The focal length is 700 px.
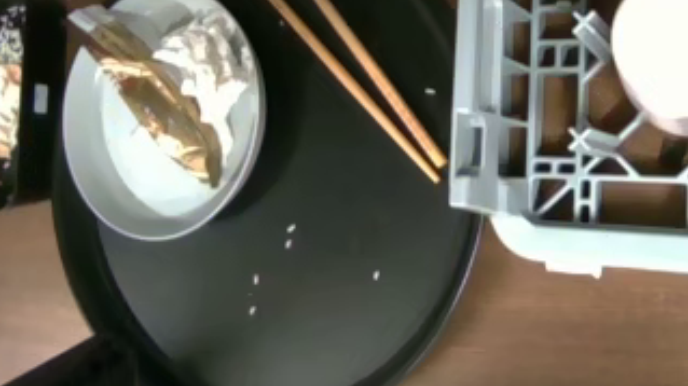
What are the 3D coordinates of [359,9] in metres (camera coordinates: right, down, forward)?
(0.011, -0.124, 0.469)

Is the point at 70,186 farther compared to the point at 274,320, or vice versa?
the point at 70,186

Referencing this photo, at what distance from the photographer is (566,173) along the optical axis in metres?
0.382

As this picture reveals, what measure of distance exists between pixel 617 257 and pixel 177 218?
320mm

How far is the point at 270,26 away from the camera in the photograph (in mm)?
507

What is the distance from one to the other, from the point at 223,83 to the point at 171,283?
0.159 metres

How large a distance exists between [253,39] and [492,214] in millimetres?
245

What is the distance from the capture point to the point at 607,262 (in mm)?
362

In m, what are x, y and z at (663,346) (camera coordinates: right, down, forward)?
(0.176, 0.085, 0.375)

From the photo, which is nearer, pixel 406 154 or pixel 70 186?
pixel 406 154

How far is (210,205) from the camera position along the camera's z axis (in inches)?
20.24

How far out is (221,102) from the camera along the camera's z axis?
0.506 m

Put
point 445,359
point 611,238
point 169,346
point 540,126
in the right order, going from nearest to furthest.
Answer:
1. point 611,238
2. point 540,126
3. point 445,359
4. point 169,346

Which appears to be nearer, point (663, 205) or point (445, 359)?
point (663, 205)

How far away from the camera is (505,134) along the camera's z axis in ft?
1.251

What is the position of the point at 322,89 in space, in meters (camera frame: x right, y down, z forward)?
(-0.014, -0.072, 0.485)

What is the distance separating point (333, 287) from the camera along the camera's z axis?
481 mm

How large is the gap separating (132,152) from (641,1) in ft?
1.363

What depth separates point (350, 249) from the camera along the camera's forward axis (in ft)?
1.553

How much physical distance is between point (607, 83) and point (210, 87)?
0.890 feet

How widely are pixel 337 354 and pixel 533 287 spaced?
14.2cm

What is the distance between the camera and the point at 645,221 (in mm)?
370

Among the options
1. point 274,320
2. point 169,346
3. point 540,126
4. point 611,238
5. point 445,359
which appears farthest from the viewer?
point 169,346
